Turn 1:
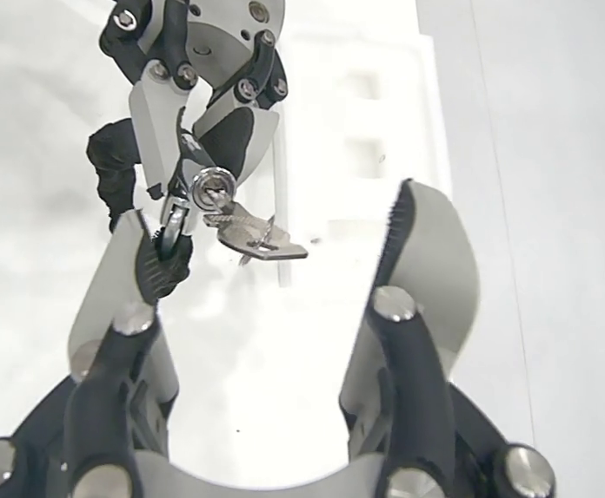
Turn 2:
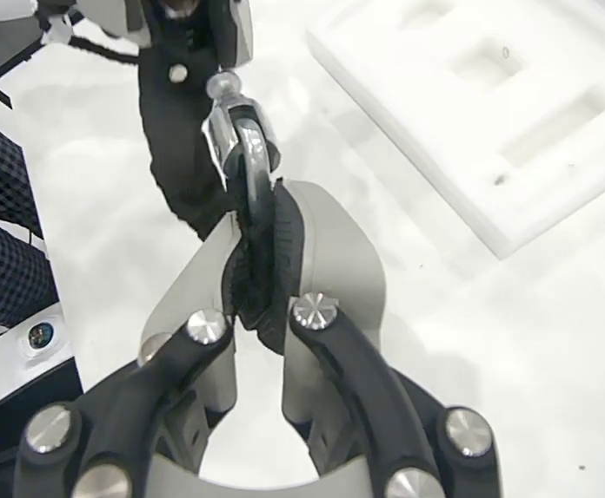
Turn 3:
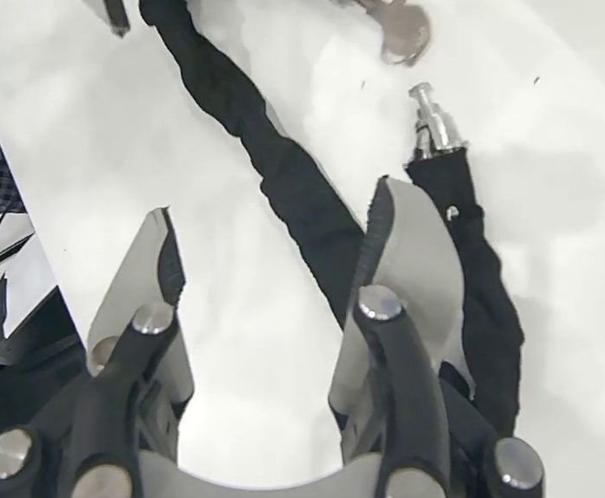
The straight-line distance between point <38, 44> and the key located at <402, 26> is 30.8cm.
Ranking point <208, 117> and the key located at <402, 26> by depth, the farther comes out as point <208, 117>.
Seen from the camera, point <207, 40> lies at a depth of 24.0cm.
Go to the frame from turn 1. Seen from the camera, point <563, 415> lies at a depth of 128.4cm.
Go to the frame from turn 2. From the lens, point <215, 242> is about 11.3cm away.
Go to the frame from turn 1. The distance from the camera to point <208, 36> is 18.2cm.
